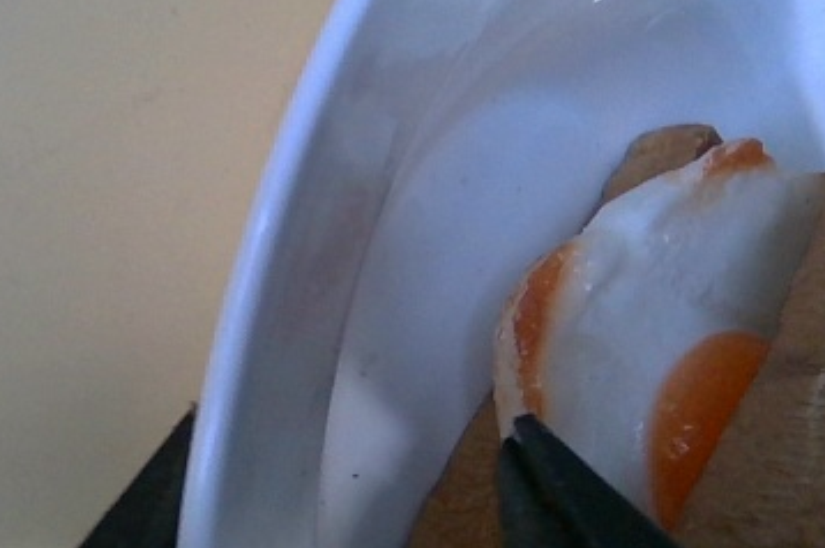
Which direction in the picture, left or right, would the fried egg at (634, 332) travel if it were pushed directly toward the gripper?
left
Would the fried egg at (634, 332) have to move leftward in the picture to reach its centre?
yes
